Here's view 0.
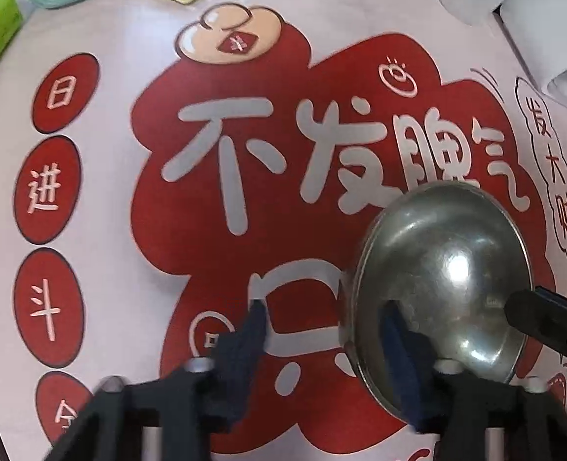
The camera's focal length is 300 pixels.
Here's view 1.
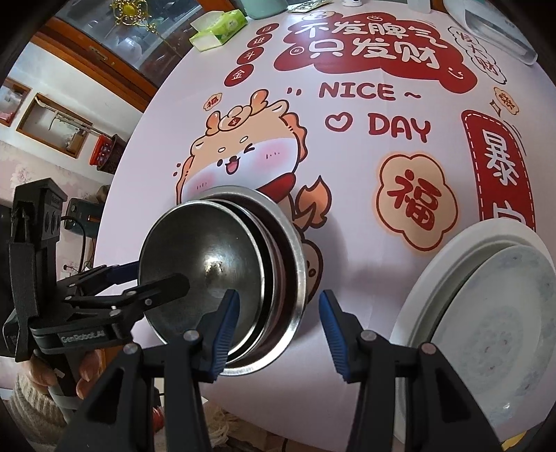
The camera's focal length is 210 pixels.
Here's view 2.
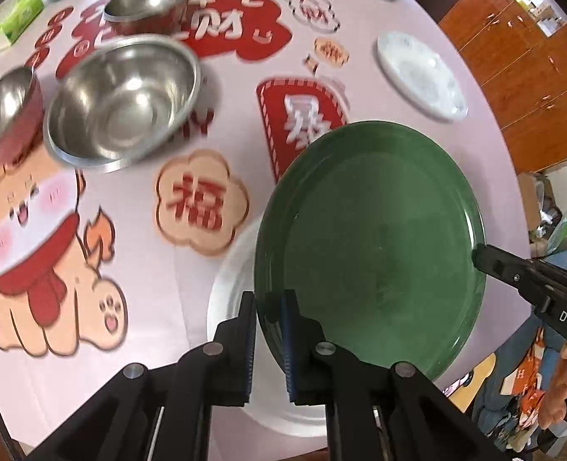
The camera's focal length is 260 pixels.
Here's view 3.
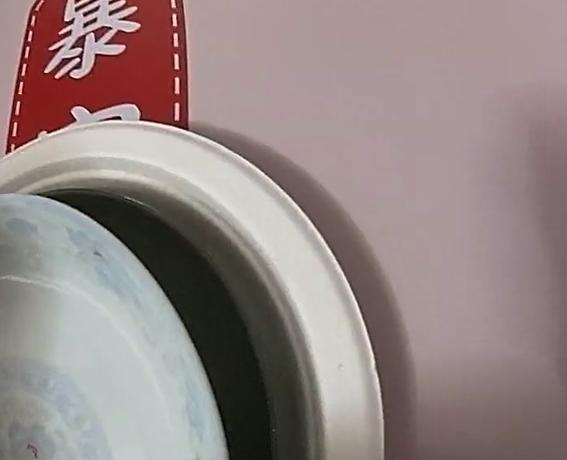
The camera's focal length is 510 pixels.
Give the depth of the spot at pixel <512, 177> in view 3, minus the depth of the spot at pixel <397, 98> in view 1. -0.029m
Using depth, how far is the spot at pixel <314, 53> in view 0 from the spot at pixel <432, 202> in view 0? ~0.138m
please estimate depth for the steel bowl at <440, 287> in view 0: ~0.124m
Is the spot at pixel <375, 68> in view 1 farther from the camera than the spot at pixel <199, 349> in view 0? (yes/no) yes
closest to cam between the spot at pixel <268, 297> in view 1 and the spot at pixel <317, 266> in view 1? the spot at pixel <268, 297> in view 1
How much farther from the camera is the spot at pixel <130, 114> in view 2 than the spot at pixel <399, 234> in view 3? 0.064m
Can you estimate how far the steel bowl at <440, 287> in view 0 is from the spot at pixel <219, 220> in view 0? ~0.113m
